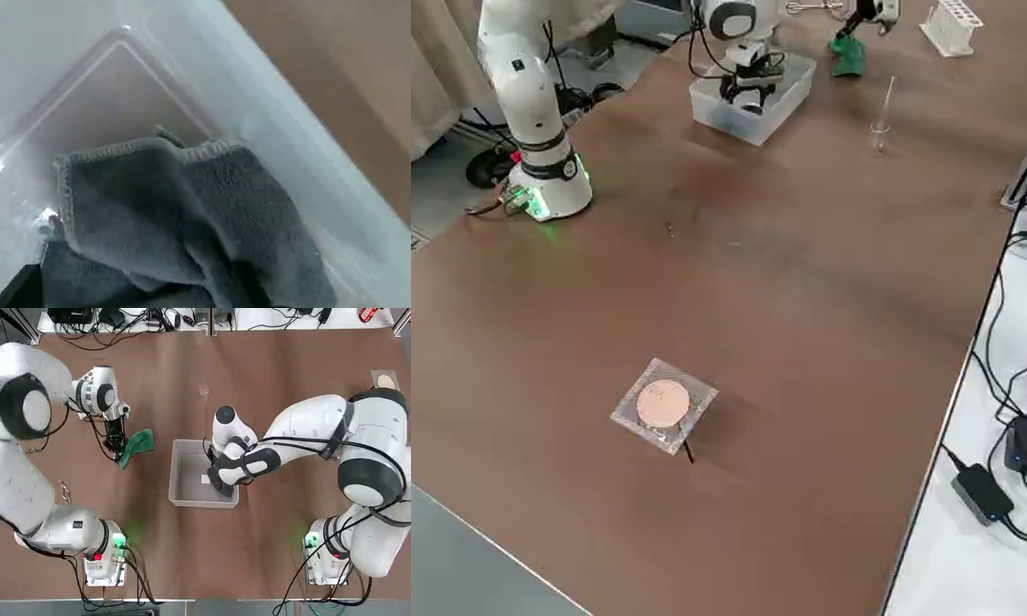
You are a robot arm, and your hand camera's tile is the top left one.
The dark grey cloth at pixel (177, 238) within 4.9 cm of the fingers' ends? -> yep
